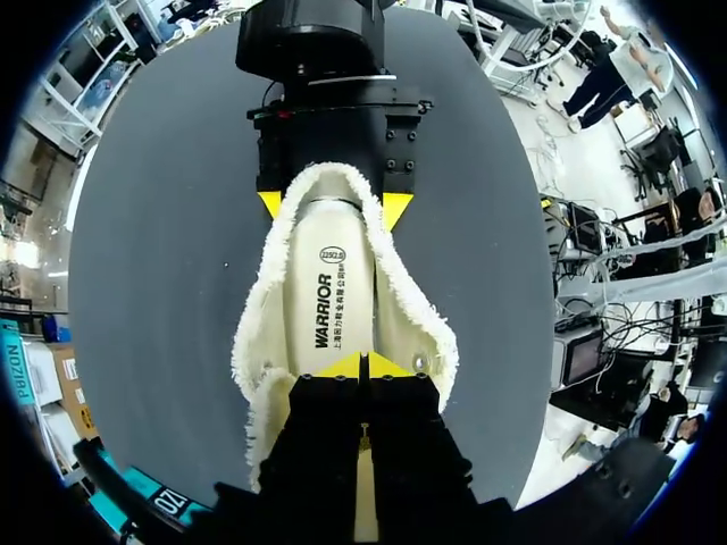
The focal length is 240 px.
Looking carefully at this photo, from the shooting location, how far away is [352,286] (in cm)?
13.8

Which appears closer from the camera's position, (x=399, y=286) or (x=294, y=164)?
(x=399, y=286)

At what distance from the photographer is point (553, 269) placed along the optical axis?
0.86 m

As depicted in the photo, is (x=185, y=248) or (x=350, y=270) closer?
(x=350, y=270)

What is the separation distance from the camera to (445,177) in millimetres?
198

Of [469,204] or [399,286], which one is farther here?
[469,204]

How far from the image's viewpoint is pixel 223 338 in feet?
0.55

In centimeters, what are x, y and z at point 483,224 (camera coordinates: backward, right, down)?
(-19.5, 10.5, -3.9)

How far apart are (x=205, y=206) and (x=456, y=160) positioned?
9.39 inches

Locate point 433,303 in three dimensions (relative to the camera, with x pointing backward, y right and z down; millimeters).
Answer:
(-183, 53, 29)

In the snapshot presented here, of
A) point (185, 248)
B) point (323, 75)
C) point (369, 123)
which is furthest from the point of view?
point (369, 123)

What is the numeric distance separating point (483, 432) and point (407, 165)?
24.5 cm

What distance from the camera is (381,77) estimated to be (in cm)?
12.1

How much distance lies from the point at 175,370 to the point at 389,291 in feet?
0.71

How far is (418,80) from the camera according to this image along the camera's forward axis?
0.699ft

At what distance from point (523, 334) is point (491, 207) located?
0.409 feet

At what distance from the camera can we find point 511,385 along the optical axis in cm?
18.0

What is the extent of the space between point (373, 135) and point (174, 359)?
283mm

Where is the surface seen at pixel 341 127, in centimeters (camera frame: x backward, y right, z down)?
(-19.7, -2.3, -13.0)

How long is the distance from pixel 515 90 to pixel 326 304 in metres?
1.86

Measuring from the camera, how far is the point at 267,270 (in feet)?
0.36

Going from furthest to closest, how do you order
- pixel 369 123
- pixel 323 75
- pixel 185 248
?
pixel 369 123, pixel 185 248, pixel 323 75

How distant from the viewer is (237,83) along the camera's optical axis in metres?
0.20
